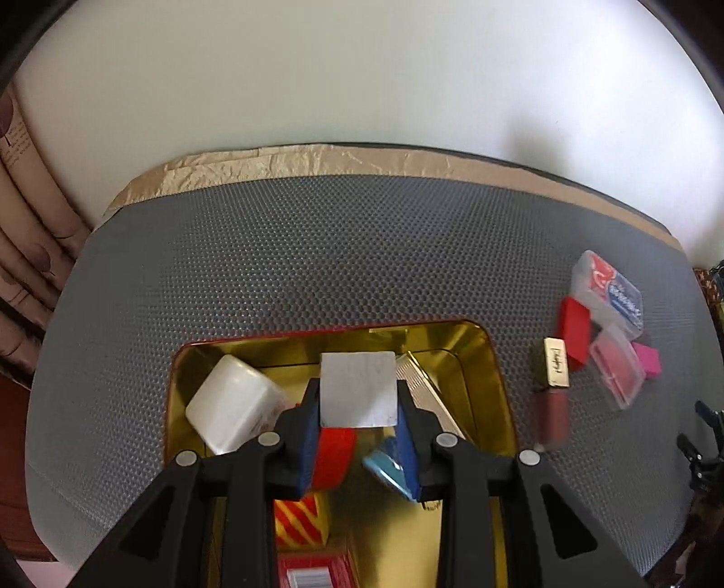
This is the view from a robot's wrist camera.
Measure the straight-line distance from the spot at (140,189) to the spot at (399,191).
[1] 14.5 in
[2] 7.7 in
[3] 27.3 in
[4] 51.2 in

1

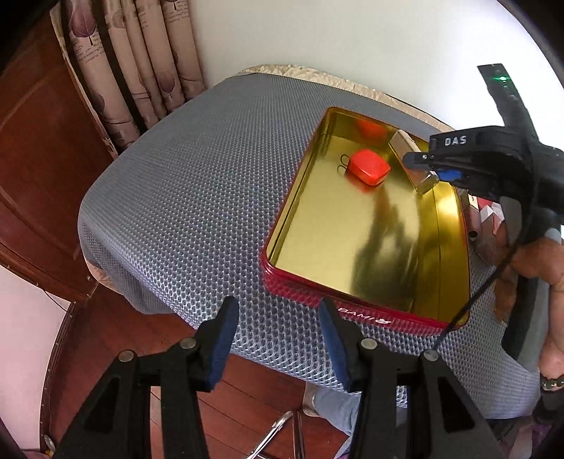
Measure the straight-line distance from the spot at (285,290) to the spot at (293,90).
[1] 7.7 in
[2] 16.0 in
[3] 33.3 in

2

